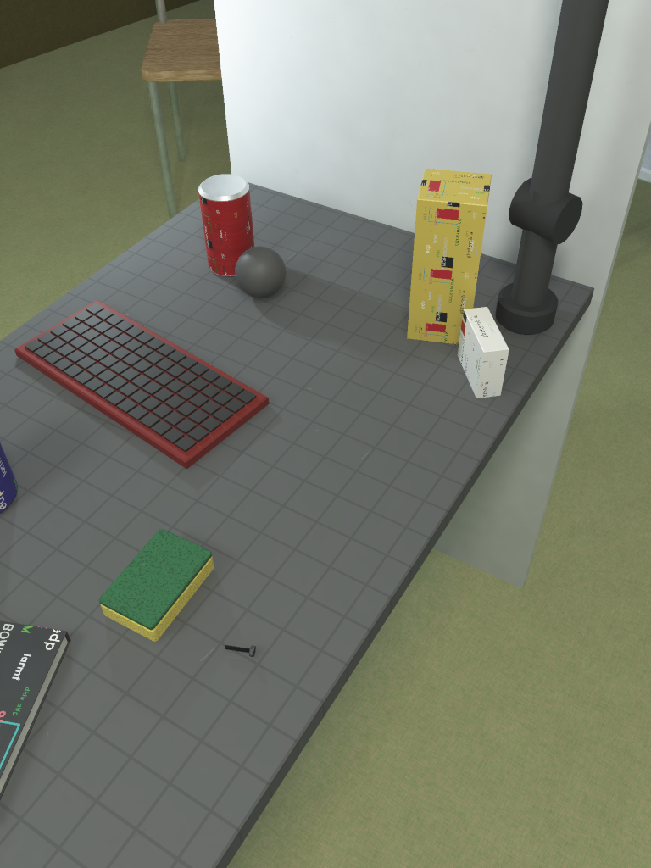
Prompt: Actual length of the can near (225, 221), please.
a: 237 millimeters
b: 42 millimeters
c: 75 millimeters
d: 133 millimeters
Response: d

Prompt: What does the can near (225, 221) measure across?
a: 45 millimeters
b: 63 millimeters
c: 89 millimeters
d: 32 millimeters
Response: b

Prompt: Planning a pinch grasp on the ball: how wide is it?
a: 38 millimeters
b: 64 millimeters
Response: b

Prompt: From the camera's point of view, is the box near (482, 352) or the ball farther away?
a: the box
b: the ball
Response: b

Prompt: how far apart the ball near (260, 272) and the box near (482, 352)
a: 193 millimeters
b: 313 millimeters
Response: b

